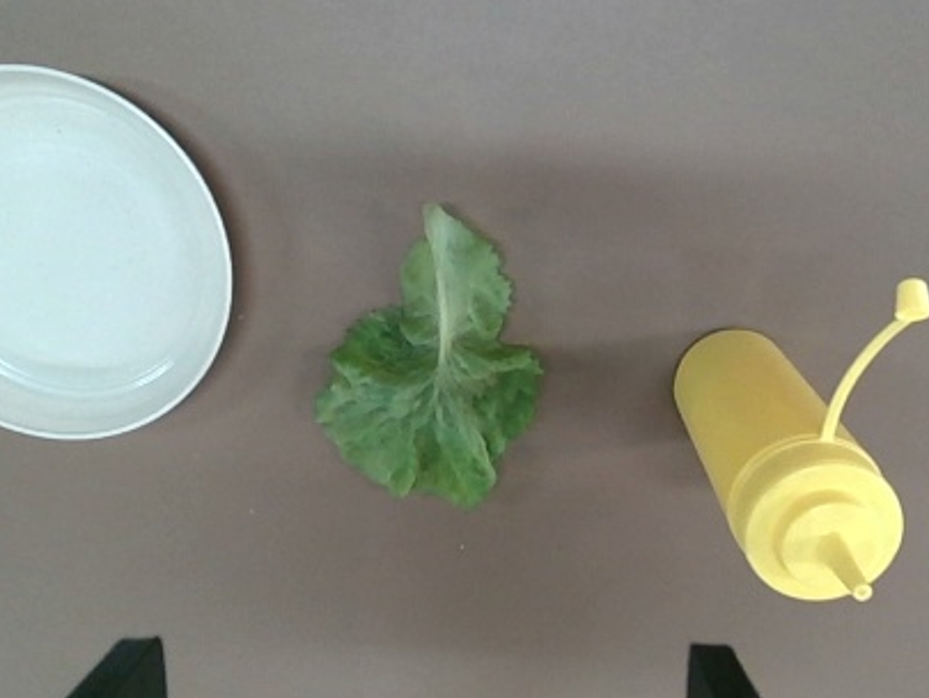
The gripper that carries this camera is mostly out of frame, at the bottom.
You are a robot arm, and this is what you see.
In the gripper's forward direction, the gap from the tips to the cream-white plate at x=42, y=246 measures 13 in.
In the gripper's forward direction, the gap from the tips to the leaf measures 13 in.
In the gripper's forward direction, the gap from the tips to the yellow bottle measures 6 in.
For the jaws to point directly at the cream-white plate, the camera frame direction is up.
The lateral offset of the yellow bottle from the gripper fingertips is 5 in right.
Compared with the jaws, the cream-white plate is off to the left.
